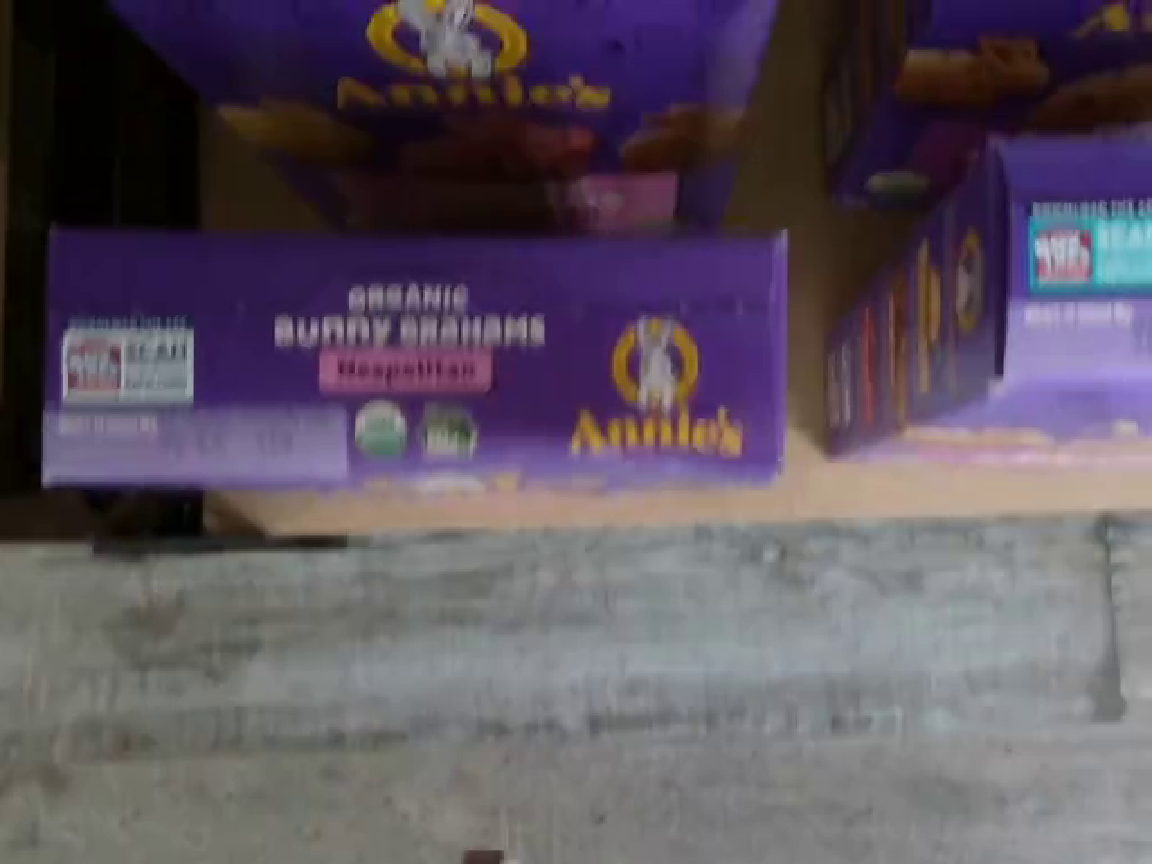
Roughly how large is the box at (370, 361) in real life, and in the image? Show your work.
True size ≈ 13.5 cm
Endpoints: (46, 358), (782, 366)
Apparent size = √((782 - 46)² + (366 - 358)²) = 736 px
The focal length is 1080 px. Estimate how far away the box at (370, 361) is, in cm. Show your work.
Distance = focal length × true size / apparent size = 1080 × 13.5 / 736 = 19.8 cm
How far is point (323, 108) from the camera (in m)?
0.270
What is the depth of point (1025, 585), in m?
0.452
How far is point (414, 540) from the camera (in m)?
0.473
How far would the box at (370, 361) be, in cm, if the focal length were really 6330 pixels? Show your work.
Distance = focal length × true size / apparent size = 6330 × 13.5 / 736 = 116.1 cm
